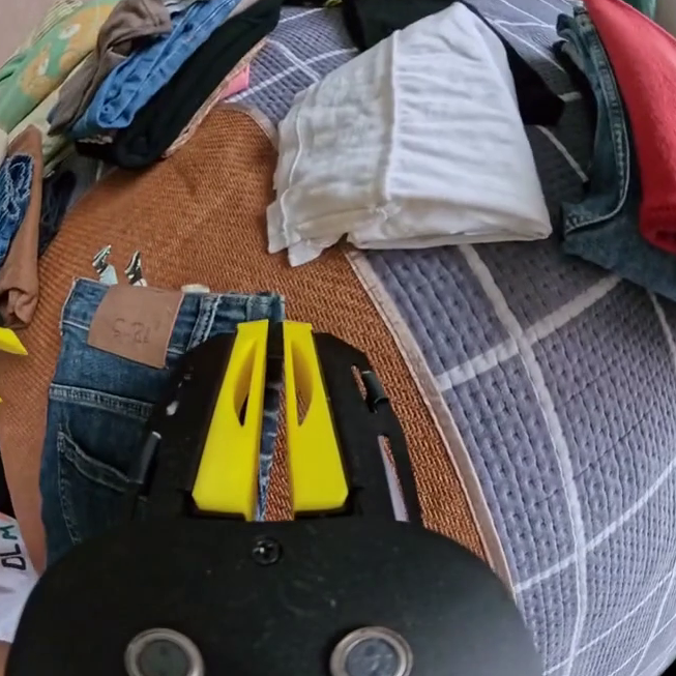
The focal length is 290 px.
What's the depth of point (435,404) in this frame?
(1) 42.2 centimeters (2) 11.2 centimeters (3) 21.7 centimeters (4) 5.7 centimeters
3
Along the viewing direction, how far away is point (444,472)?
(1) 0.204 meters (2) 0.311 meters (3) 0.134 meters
1
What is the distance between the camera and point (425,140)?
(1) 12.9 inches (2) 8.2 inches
2
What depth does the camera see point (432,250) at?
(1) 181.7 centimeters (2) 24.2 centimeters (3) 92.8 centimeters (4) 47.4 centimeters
2
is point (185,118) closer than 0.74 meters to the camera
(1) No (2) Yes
2
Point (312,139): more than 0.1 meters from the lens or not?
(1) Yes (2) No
1
